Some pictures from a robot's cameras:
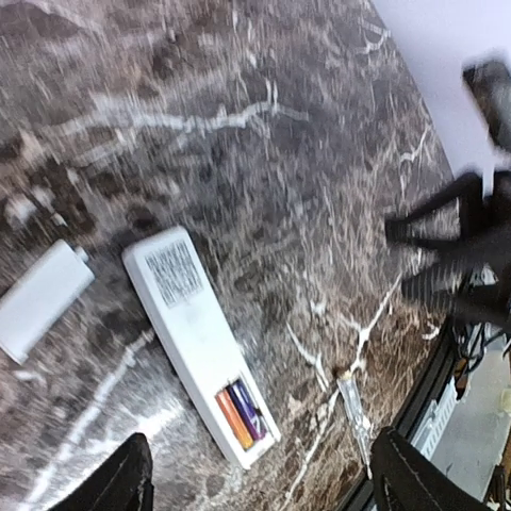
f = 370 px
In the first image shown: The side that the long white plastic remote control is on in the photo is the left.
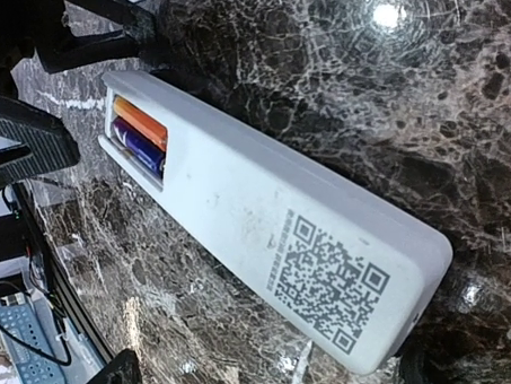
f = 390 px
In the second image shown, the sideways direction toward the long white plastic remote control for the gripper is right.
